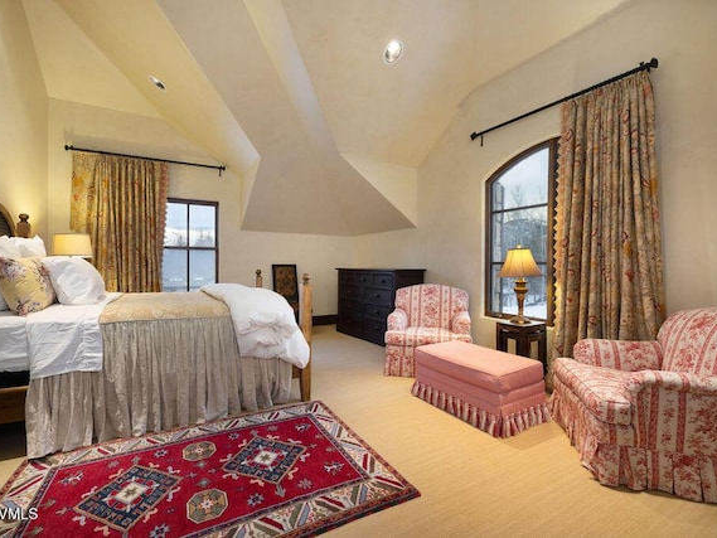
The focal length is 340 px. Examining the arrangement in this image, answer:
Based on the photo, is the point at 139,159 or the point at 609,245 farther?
the point at 139,159

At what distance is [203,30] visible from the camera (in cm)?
304

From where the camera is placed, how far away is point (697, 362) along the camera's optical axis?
6.34 feet

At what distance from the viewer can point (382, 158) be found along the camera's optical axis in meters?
4.46

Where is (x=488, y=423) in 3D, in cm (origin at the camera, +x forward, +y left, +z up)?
(229, -86, -103)

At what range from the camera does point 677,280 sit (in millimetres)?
2448

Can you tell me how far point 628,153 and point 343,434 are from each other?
2867 mm

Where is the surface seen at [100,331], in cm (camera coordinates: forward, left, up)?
(199, 155, -38)

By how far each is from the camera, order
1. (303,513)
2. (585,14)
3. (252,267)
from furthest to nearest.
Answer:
(252,267)
(585,14)
(303,513)

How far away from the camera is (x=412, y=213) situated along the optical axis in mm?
4754

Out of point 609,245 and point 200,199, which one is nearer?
point 609,245

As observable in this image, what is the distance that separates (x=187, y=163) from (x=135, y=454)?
422cm

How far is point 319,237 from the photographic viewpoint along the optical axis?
5975 mm

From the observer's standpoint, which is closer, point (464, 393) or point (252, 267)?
point (464, 393)

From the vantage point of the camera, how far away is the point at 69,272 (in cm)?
234

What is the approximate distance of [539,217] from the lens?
3.39 metres

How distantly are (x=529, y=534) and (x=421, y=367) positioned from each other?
1.45 metres

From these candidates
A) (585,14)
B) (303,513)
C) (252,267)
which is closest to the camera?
(303,513)

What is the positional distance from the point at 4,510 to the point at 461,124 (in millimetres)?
4718

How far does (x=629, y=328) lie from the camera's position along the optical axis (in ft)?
8.34

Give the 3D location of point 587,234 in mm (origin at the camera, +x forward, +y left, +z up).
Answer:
(2802, -1842, 276)

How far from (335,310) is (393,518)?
15.6ft

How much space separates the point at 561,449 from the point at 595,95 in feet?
8.76
